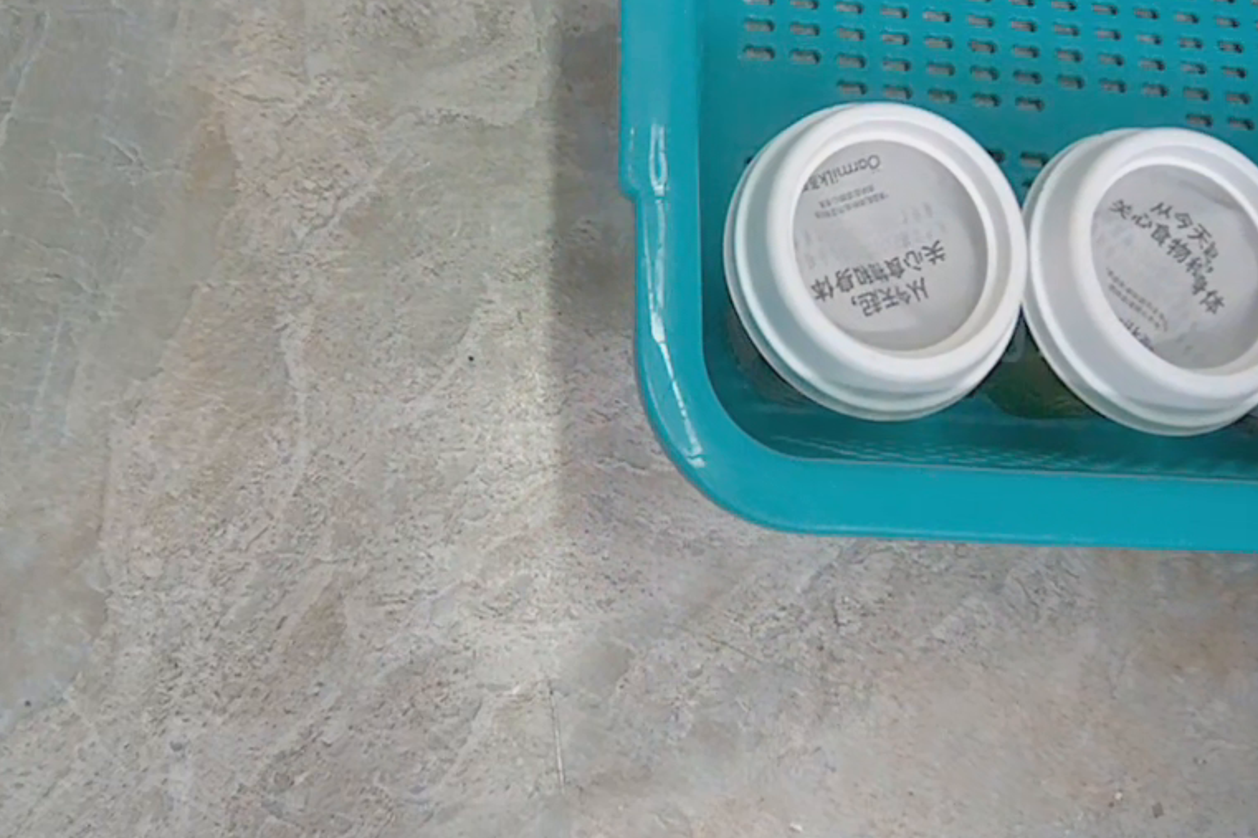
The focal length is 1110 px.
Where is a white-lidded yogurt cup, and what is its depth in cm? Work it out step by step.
Pixel: (876, 233)
Opposite edges: (876, 103), (876, 419)
Size in pixels = 419 − 103 = 316 px
Physical size ≈ 6.9 cm
Depth = focal length × physical size / size in pixels = 1110 × 6.9 / 316 = 24.2 cm
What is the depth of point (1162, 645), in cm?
31.7
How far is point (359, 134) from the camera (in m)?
0.32
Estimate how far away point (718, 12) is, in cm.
34.9
